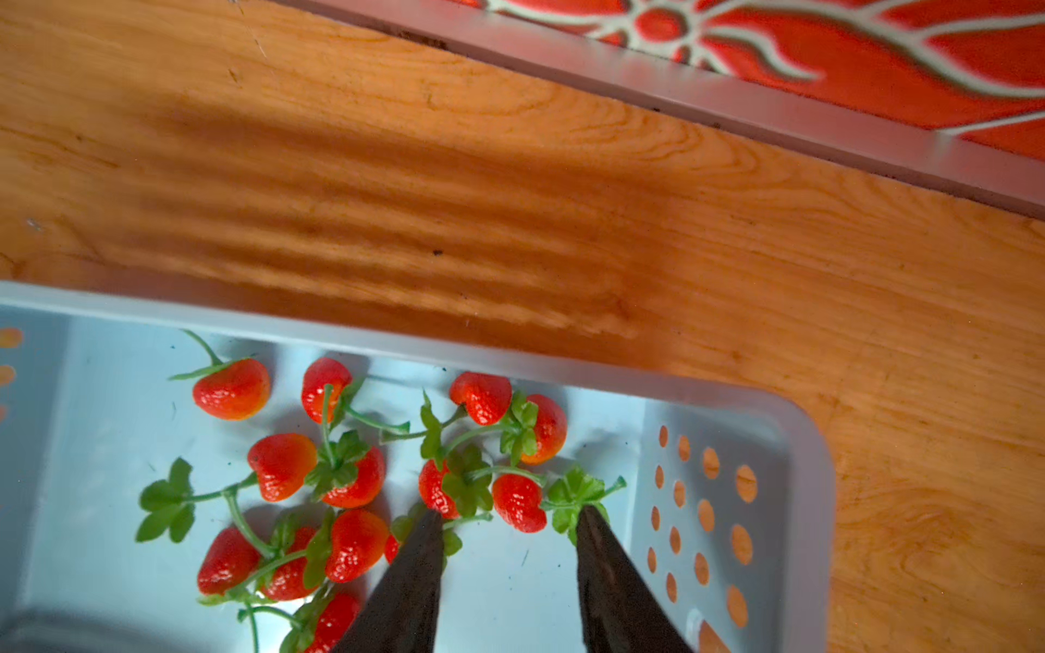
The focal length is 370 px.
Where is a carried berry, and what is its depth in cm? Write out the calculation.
Location: (517, 493)
Edges: (494, 508), (542, 499)
Span in pixels = √((542 - 494)² + (508 - 499)²) = 49 px
True span ≈ 2.1 cm
Depth = focal length × true span / span in pixels = 370 × 2.1 / 49 = 15.9 cm
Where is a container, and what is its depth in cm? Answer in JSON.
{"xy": [88, 606], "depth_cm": 16.8}
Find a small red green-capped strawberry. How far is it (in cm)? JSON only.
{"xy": [480, 393], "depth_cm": 15.4}
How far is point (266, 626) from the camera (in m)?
0.164
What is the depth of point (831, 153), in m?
0.177
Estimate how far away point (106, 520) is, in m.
0.170
